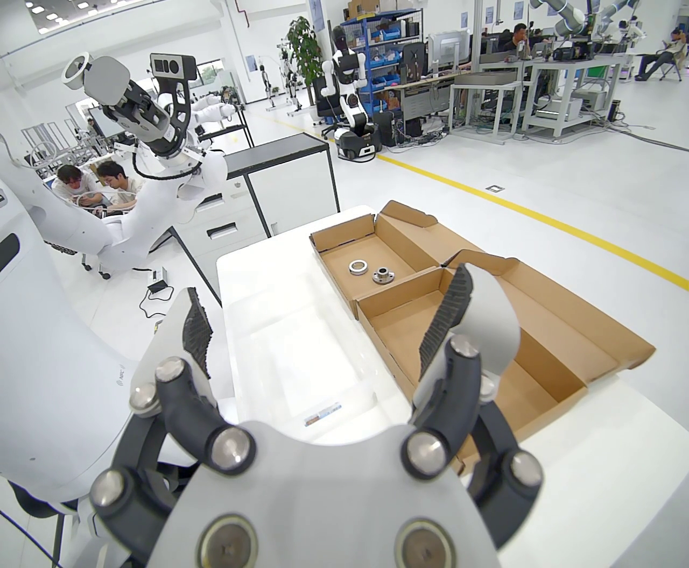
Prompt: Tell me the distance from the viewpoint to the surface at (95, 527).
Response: approximately 13.2 inches

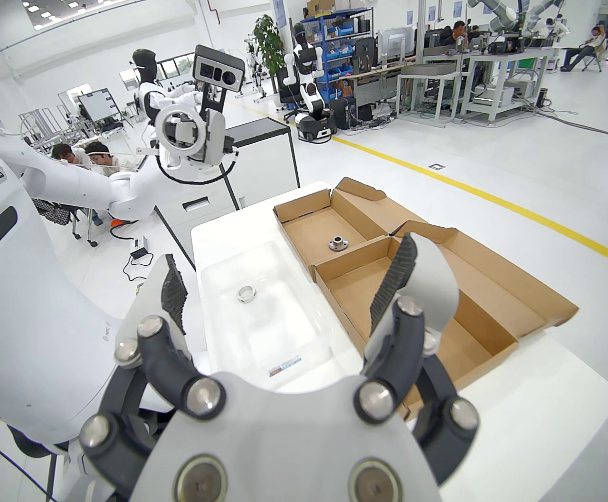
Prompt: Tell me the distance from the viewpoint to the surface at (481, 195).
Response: approximately 75.7 inches

